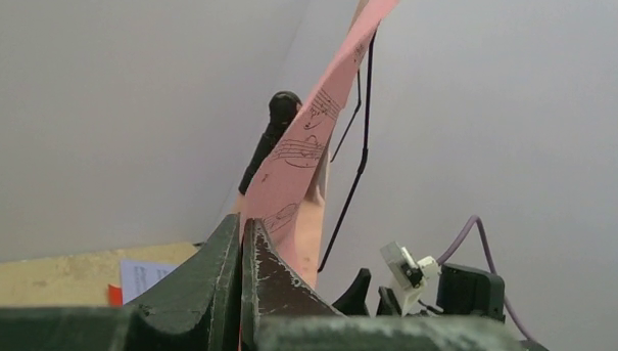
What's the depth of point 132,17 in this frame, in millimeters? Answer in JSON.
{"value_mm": 702}
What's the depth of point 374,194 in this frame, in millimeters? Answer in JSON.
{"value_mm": 906}
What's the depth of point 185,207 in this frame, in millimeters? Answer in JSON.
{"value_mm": 1040}
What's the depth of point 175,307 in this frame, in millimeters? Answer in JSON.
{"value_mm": 74}
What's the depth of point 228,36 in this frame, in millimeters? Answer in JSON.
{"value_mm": 873}
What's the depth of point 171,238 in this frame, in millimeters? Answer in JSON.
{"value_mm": 1059}
